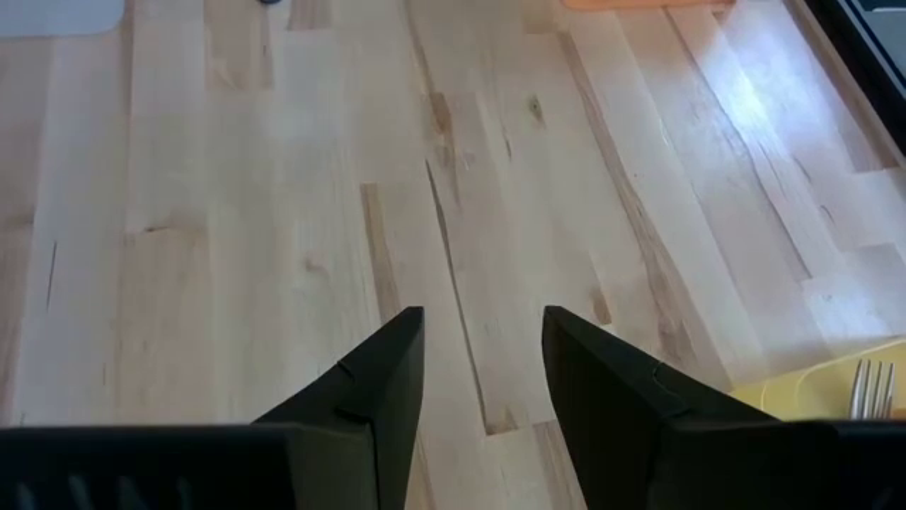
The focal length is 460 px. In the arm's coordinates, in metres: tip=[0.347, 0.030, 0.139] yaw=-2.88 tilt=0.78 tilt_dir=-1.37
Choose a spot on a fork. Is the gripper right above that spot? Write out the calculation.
Fork: pixel (872, 395)
Where the gripper would land: (455, 402)
Offset right in the image ≈ 0.245 m
Offset up in the image ≈ 0.007 m
Image right, in the arm's axes = (cos(yaw), sin(yaw)) = (cos(-2.88), sin(-2.88)) = (-0.966, -0.259)
Image up, in the arm's axes = (-sin(yaw), cos(yaw)) = (0.259, -0.966)
Move = offset right × image right + offset up × image up = 0.245 × (-0.966, -0.259) + 0.007 × (0.259, -0.966) = (-0.235, -0.070) m
Target = tip + move = (0.347, 0.030) + (-0.235, -0.070) = (0.112, -0.040) m
Distance to move = √((-0.235)² + (-0.070)²) = 0.245 m
Lined up (within 0.02 m)? 0.245 ≥ 0.02, so no
